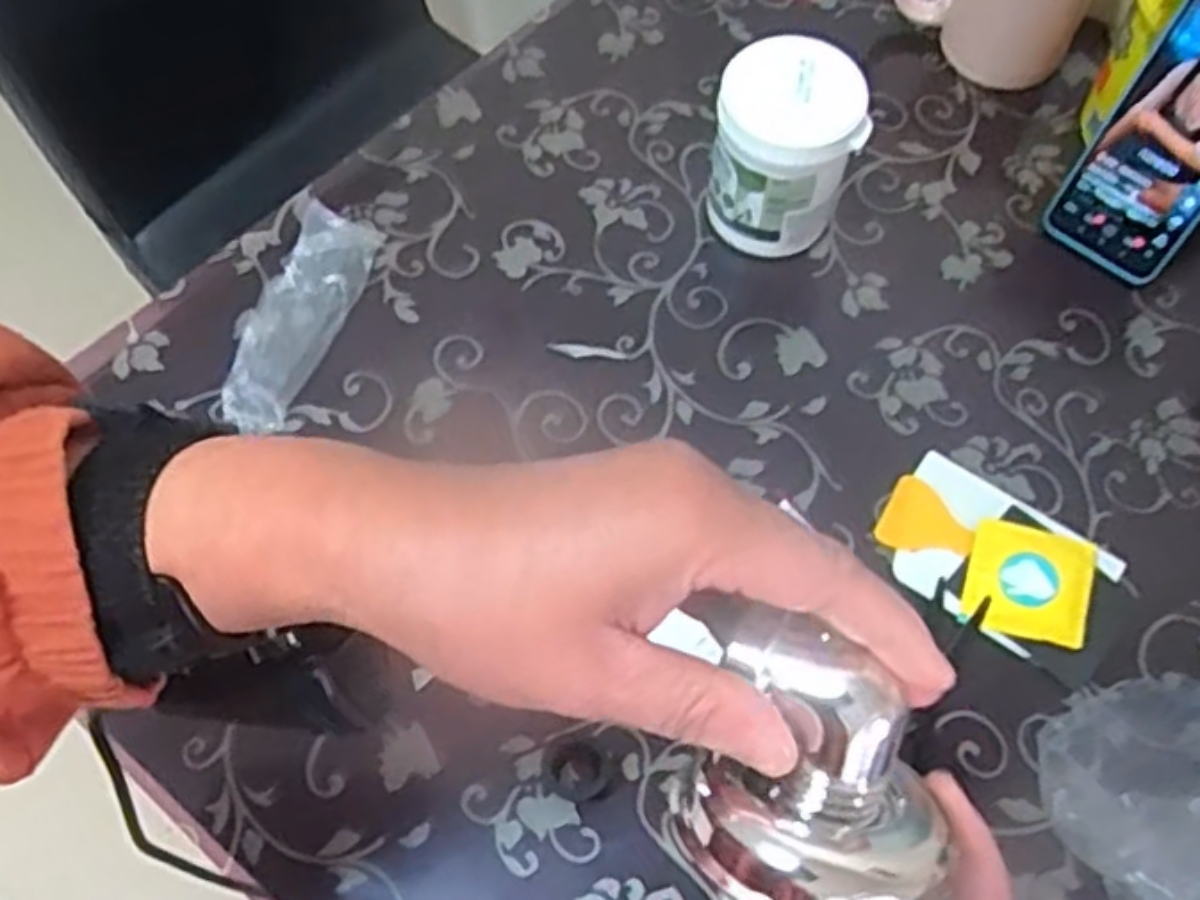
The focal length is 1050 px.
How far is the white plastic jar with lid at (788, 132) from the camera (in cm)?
63.7
